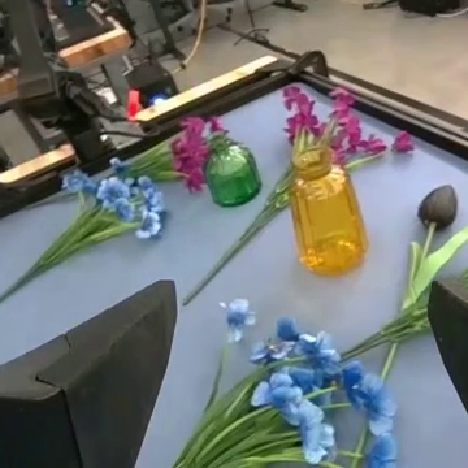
[request] Which image direction, right or left, takes a centred tool away from the yellow vase?
(A) left
(B) right
[reply] (A)
[request] With the gripper at the image centre, which of its sides is less likely to bump the yellow vase, left or right?
(A) right
(B) left
[reply] (B)
